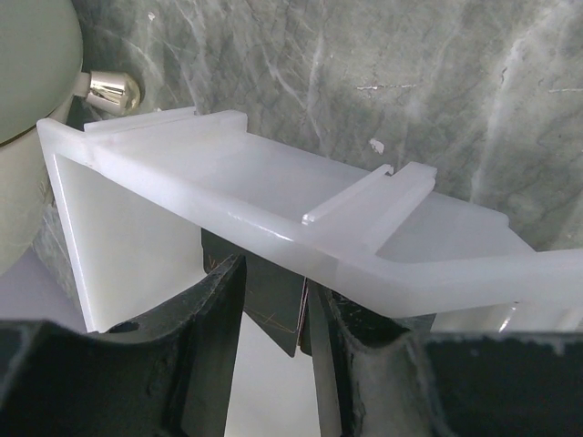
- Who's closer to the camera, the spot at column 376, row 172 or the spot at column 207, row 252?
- the spot at column 376, row 172
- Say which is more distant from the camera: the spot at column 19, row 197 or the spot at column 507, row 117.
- the spot at column 19, row 197
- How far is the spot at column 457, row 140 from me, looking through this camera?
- 12.5 centimeters
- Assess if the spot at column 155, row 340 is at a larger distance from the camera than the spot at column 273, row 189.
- no
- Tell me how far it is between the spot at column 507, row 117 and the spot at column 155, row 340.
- 12.0 centimeters
